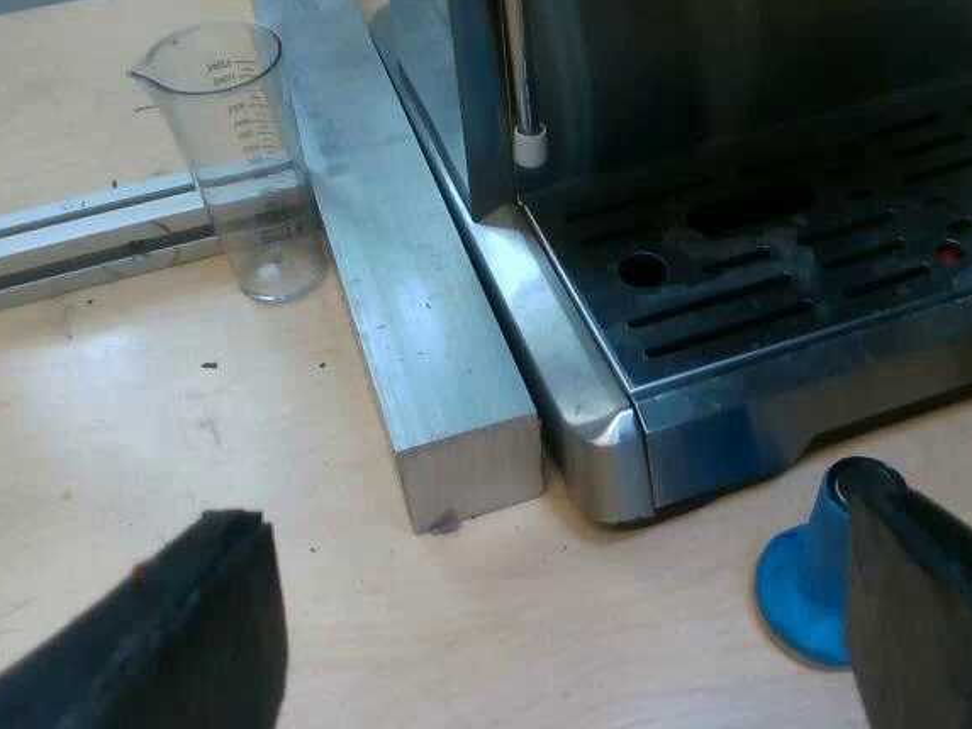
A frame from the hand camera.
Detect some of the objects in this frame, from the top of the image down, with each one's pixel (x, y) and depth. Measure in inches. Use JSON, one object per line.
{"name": "clear plastic measuring cup", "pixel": [221, 92], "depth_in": 14.9}
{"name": "blue metal tamper", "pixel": [801, 573], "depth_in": 13.3}

